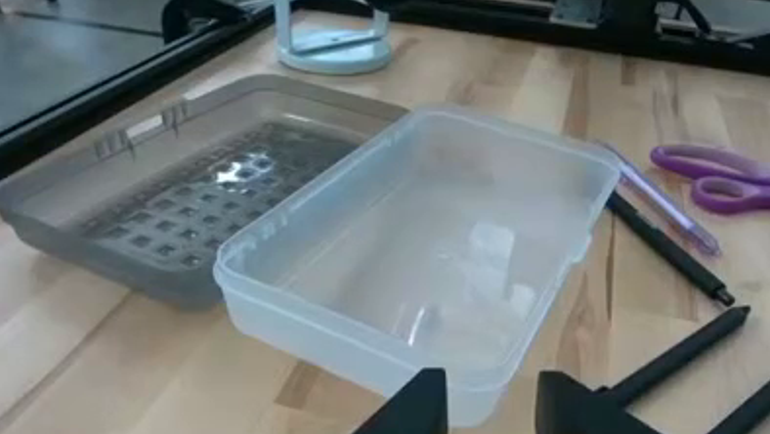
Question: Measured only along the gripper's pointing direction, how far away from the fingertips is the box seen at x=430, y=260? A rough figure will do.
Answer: 0.23 m

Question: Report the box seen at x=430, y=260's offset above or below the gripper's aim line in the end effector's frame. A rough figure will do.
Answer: down: 0.05 m

